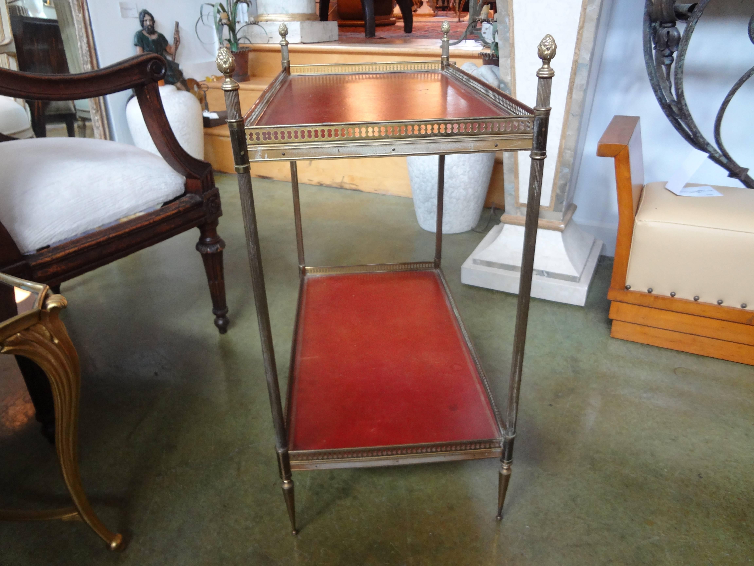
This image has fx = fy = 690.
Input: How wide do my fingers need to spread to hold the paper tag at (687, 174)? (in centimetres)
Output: 10.7 centimetres
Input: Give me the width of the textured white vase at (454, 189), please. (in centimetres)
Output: 27.4 centimetres
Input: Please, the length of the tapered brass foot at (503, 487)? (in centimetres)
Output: 9.4 centimetres
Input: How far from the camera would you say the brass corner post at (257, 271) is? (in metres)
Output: 0.966 metres
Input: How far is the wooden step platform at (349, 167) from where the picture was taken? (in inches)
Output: 101.1 inches
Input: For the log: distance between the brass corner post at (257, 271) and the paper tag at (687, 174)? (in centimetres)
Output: 106.8 centimetres
